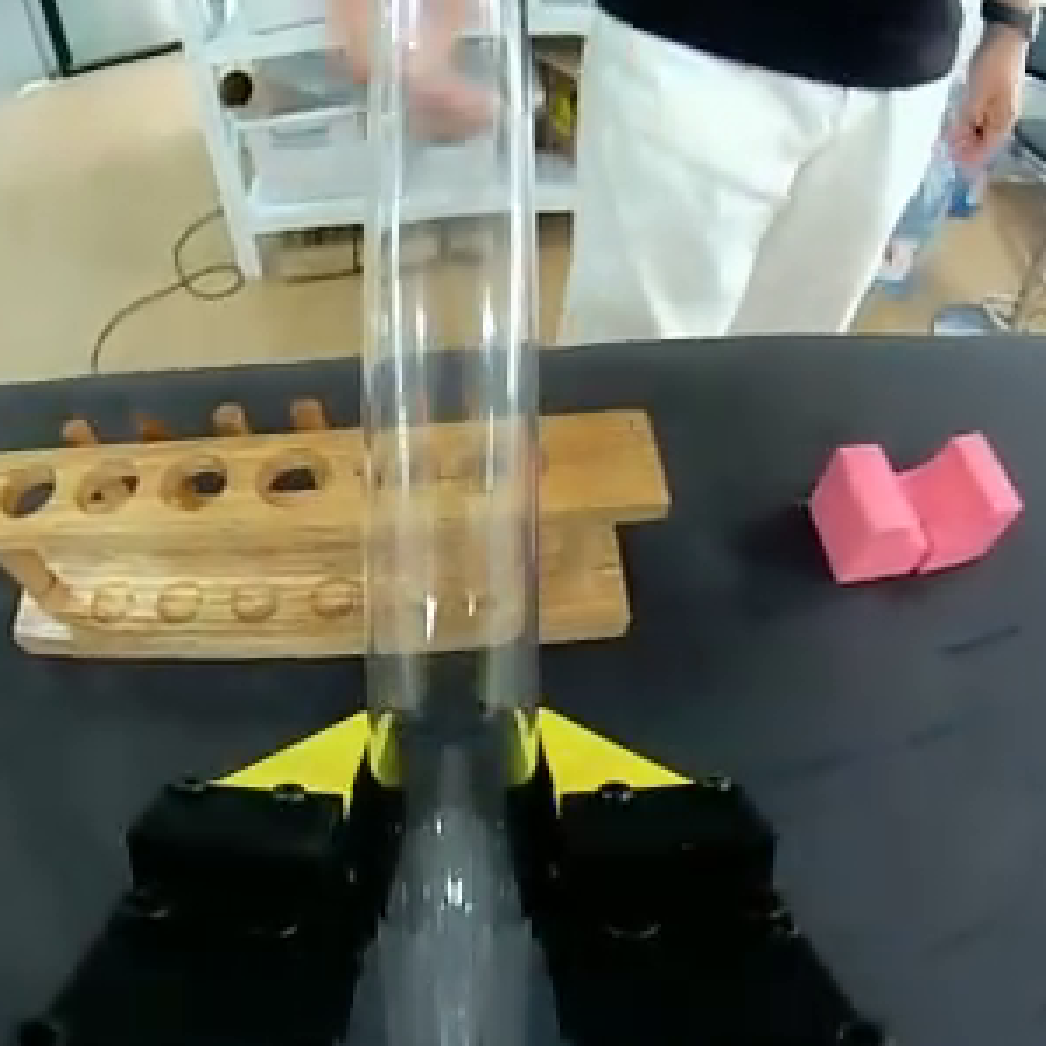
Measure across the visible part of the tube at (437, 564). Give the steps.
True size ≈ 2.2 cm
Opposite edges: (365, 564), (536, 564)
Size in the image = 536 − 365 = 171 px
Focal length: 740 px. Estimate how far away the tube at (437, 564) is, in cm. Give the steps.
Depth = focal length × true size / size in the image = 740 × 2.2 / 171 = 9.5 cm
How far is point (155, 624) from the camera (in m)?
0.253
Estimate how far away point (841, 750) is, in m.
0.229
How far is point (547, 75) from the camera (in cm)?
144.2
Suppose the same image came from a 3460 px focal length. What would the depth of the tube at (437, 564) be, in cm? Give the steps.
Depth = focal length × true size / size in the image = 3460 × 2.2 / 171 = 44.5 cm
